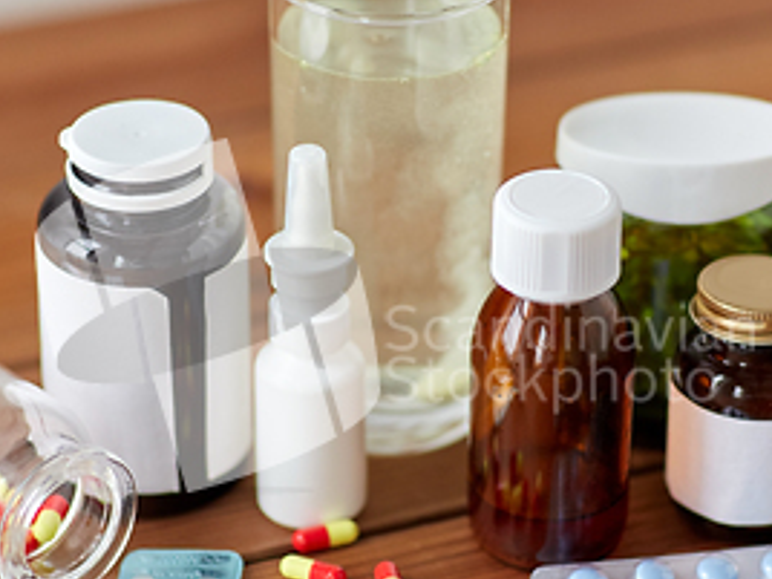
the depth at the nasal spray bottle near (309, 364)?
About 59.8 centimeters

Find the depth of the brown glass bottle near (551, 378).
About 58.7 centimeters

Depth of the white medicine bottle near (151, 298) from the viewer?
About 58.8 centimeters

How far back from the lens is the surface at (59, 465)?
About 58.6 centimeters

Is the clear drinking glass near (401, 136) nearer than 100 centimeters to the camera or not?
Yes

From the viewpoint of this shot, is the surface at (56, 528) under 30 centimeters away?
No

